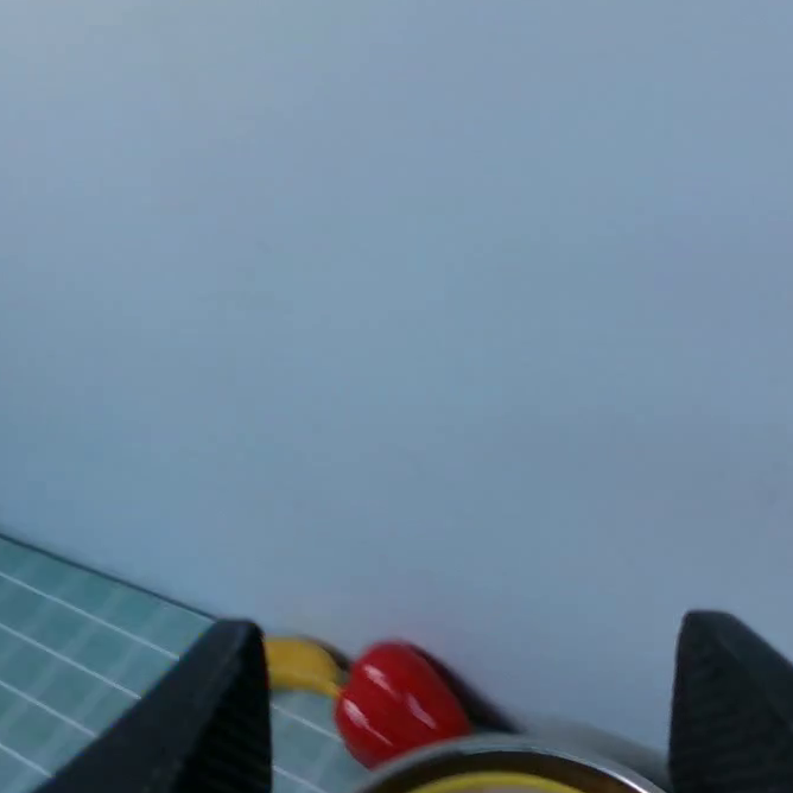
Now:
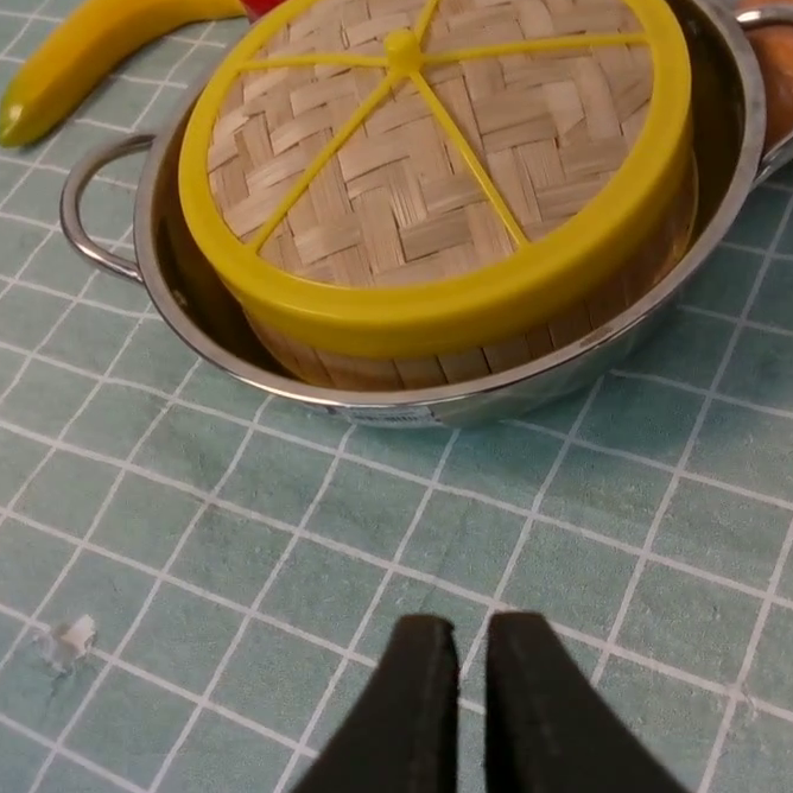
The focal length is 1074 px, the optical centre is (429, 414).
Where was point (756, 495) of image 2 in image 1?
out of view
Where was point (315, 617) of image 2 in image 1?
out of view
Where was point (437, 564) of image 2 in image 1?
out of view
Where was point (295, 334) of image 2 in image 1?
out of view
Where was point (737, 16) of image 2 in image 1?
out of view
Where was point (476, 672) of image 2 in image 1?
out of view
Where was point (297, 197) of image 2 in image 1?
out of view
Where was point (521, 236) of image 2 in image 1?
out of view
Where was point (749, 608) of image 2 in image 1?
out of view
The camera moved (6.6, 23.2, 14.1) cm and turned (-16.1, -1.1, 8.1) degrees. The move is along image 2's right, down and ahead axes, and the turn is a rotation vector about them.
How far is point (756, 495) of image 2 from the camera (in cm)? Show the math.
Same point in image 1: out of view, so can't triangulate
Depth by eye ≈ 42.2 cm
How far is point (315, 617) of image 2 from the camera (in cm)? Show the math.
Same point in image 1: out of view, so can't triangulate
Depth by eye ≈ 43.8 cm
